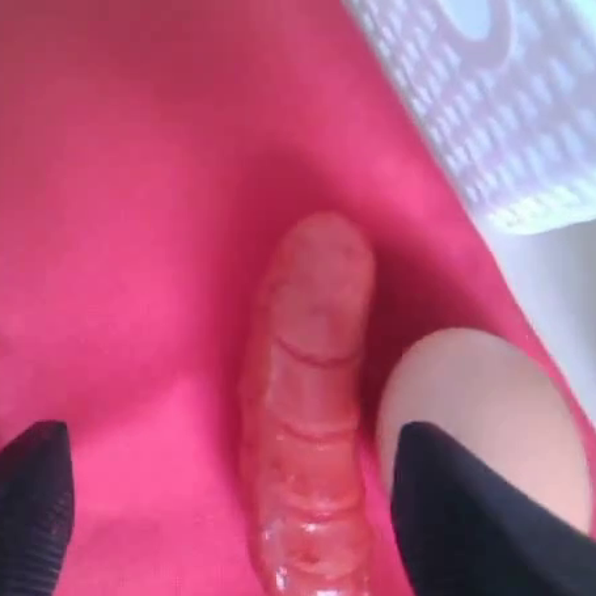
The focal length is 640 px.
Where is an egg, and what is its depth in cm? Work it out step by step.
Location: (484, 419)
Edge pixels: (382, 400), (582, 441)
Span in pixels = sqrt((582 - 382)^2 + (441 - 400)^2) = 204 px
Physical span: about 4.0 cm
Distance = focal length * physical span / span in pixels = 640 * 4.0 / 204 = 12.5 cm
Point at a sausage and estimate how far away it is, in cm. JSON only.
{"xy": [312, 419], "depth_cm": 14.2}
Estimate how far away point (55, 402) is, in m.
0.163
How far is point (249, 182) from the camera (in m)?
0.164
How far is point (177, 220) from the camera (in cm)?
16.4
